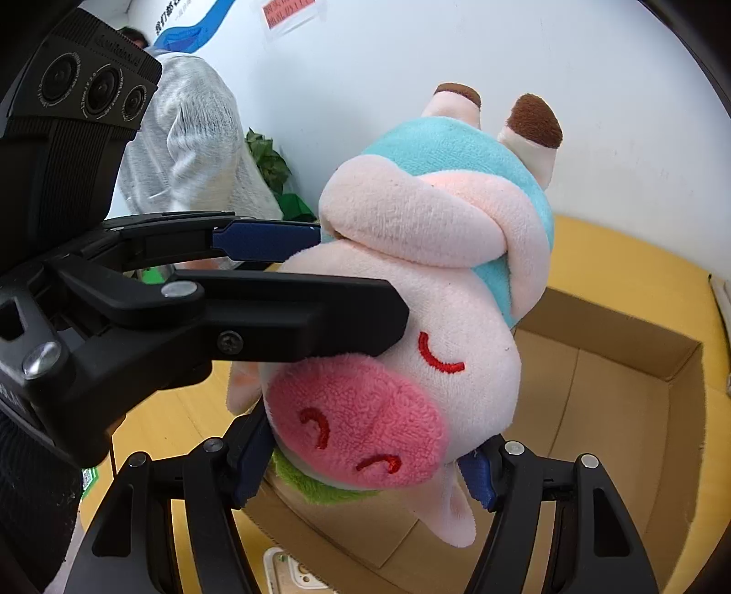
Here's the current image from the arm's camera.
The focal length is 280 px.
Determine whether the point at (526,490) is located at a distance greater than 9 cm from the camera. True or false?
false

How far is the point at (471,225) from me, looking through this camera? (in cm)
about 6.3 cm

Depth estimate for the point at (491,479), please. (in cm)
about 6.4 cm

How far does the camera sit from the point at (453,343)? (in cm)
about 6.5 cm

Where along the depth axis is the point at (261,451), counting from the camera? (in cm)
about 7.8 cm

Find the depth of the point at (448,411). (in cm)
about 6.3 cm

